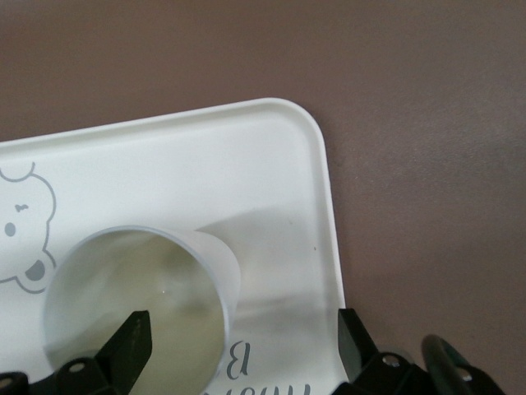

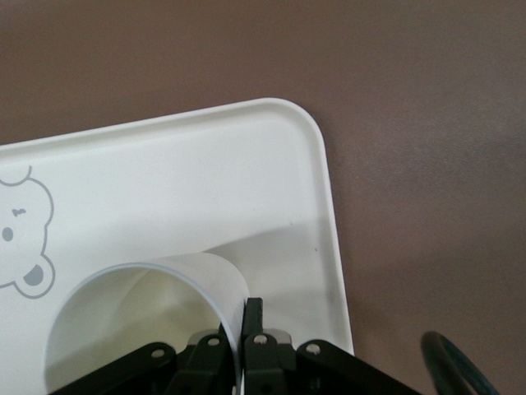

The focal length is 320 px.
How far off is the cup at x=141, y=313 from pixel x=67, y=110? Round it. 14 cm
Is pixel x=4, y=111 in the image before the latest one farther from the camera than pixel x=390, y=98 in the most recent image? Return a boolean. true
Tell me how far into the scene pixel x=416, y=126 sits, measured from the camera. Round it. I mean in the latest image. 19 cm
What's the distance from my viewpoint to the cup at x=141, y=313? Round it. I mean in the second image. 18 cm
